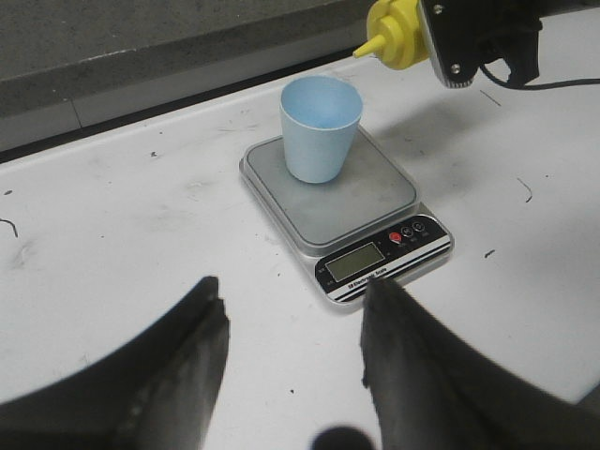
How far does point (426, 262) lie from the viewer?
42.7cm

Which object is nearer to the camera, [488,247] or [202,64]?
[488,247]

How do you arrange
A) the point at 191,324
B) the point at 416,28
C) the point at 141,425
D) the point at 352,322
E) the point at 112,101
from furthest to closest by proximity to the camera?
the point at 112,101 → the point at 352,322 → the point at 416,28 → the point at 191,324 → the point at 141,425

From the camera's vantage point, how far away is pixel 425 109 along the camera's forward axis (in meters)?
0.60

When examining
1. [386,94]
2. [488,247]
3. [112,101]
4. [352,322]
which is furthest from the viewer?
[386,94]

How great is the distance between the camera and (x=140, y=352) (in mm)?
81

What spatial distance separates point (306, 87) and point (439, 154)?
206 millimetres

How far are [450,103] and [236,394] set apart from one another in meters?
0.46

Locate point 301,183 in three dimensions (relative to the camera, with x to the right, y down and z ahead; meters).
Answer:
(0.001, -0.021, 0.454)

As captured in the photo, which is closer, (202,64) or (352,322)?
(352,322)

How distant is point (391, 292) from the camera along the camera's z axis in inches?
4.28

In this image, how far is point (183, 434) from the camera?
8.4 cm

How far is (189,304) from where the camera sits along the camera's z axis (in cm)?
10.2

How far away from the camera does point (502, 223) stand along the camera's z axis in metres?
0.49

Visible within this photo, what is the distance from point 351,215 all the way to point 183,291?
0.17 m

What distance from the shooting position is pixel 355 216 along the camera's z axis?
43.4cm

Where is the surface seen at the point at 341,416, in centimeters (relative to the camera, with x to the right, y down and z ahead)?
(3.1, 16.3, 35.4)

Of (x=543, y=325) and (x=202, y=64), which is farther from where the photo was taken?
(x=202, y=64)

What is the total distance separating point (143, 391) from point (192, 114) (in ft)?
1.73

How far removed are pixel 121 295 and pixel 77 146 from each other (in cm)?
20.5

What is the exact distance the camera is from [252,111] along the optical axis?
1.898 feet

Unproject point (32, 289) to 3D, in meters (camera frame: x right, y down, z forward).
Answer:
(-0.234, 0.074, 0.405)

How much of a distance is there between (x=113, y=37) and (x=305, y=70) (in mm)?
258
